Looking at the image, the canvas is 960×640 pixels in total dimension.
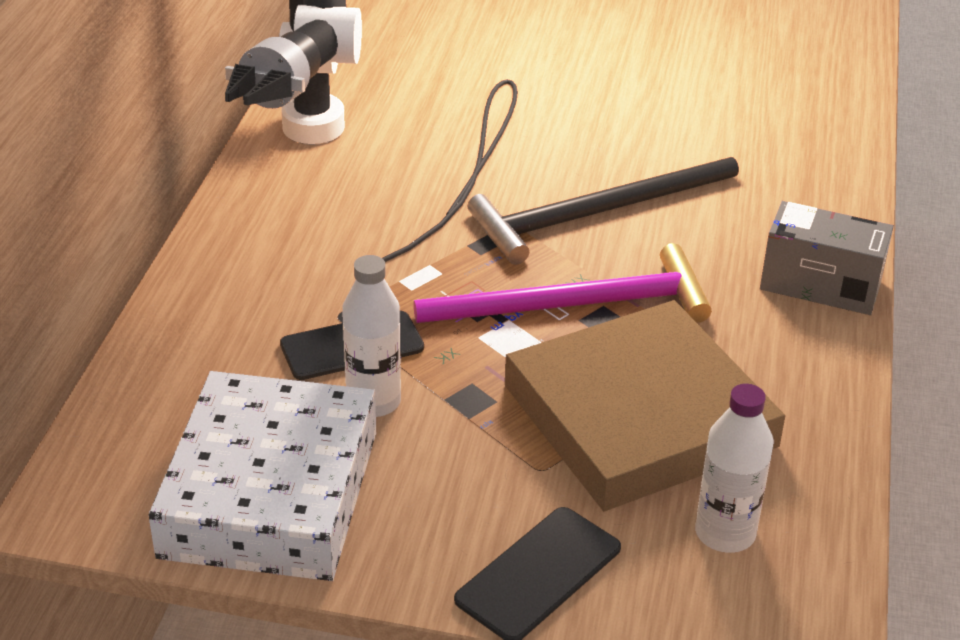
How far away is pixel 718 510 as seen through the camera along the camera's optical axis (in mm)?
1439

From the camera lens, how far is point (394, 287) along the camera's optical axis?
176.5 centimetres

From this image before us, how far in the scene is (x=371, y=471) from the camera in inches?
60.70

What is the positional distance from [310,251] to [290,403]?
0.329 metres

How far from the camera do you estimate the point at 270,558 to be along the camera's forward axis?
1424 mm

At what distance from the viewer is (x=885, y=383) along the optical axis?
65.20 inches

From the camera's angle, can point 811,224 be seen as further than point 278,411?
Yes

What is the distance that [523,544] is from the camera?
146.0cm

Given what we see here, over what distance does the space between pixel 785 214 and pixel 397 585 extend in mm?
631

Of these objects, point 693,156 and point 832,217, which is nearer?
point 832,217

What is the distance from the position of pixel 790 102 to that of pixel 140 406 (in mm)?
965

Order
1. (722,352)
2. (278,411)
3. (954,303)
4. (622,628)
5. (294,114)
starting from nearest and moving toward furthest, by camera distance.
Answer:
(622,628) → (278,411) → (722,352) → (294,114) → (954,303)

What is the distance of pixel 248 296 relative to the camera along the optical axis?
1.750 m

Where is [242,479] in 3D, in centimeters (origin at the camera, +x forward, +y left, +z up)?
(144.6, 21.6, -14.5)

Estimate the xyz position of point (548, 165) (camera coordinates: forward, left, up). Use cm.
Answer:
(196.1, -8.4, 19.0)

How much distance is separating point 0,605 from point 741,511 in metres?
0.793

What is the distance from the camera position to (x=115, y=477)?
5.017ft
